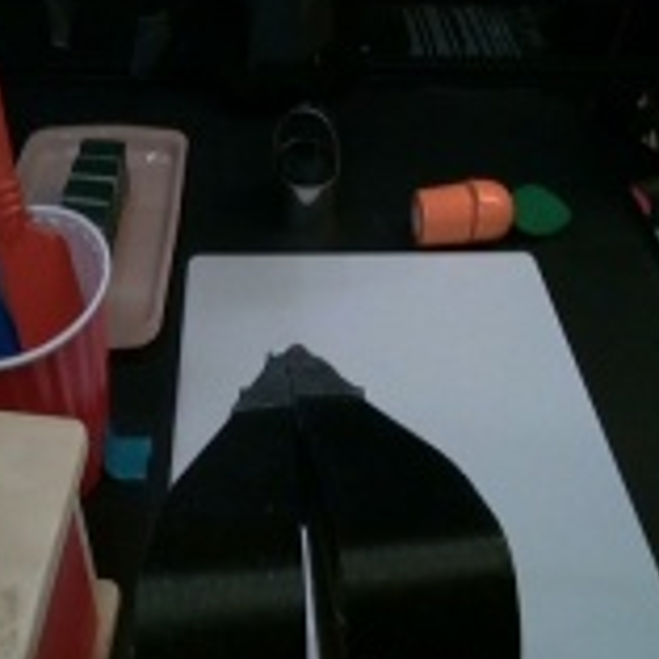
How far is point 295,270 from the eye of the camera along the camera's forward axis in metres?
0.488

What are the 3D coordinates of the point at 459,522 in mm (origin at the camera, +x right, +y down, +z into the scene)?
(16, 18, 84)

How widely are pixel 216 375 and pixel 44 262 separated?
12.9 centimetres

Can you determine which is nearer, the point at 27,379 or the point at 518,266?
the point at 27,379

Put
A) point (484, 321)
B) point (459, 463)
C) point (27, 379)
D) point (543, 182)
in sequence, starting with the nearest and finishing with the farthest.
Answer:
point (27, 379)
point (459, 463)
point (484, 321)
point (543, 182)

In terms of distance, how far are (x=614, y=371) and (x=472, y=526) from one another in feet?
1.335

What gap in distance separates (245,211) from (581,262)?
265 mm

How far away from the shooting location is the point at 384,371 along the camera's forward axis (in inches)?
17.22

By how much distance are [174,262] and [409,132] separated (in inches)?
9.72

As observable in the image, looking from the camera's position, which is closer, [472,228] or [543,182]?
[472,228]

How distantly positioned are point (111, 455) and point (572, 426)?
11.30 inches

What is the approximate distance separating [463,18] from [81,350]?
0.586 m

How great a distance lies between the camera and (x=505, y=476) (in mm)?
397

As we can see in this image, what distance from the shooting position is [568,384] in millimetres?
441

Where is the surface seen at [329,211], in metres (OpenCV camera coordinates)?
(-0.001, -0.072, 0.523)

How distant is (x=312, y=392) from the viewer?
120mm

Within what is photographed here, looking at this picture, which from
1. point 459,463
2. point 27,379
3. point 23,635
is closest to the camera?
point 23,635

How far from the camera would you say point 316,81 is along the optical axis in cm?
62.2

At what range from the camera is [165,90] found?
62.8 centimetres

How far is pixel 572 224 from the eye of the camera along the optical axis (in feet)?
1.769

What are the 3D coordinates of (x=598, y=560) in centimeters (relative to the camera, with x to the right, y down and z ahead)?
(14.6, 9.4, 37.0)

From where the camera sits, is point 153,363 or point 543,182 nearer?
point 153,363

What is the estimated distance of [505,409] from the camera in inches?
16.80
